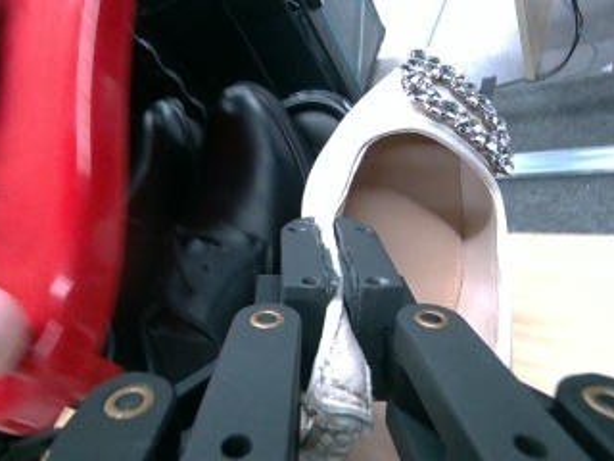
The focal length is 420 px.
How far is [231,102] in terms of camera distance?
12.70 inches

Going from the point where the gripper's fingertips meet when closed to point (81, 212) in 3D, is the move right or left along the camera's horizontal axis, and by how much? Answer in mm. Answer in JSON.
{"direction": "left", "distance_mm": 82}

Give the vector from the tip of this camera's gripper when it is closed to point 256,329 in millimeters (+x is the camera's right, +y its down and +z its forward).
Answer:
(-13, 10, -43)

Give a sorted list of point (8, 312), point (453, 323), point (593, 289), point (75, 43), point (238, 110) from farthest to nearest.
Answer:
point (593, 289) > point (238, 110) > point (75, 43) > point (8, 312) > point (453, 323)

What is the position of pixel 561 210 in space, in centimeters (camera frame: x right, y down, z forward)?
(67.1, -5.3, 112.4)

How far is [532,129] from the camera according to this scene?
131.8 centimetres

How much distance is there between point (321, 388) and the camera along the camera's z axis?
76mm

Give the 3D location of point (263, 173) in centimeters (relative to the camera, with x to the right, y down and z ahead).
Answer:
(-3.1, -4.0, 29.5)

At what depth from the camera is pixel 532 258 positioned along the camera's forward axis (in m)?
0.407

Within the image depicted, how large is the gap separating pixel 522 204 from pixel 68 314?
1.258 metres

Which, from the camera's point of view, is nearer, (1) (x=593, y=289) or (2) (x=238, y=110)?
(2) (x=238, y=110)

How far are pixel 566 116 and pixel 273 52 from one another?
938 millimetres

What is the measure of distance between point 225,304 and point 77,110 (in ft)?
0.471

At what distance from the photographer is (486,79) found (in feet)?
5.079

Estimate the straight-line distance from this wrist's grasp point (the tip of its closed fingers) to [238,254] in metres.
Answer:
0.163

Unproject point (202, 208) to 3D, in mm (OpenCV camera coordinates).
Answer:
(-72, -15, 284)

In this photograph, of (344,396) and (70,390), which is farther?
(70,390)

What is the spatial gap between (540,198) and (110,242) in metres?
1.253

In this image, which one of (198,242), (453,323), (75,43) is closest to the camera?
(453,323)

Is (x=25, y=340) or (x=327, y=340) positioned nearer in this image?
(x=327, y=340)

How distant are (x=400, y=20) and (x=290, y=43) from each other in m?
0.968

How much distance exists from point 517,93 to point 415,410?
5.280 ft

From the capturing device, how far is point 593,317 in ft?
1.160

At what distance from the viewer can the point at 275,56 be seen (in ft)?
4.595

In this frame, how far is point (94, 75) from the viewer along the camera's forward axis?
15.0 centimetres

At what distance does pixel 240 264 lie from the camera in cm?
26.6

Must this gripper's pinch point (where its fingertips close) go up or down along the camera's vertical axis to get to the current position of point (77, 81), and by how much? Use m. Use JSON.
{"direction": "up", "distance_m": 0.061}
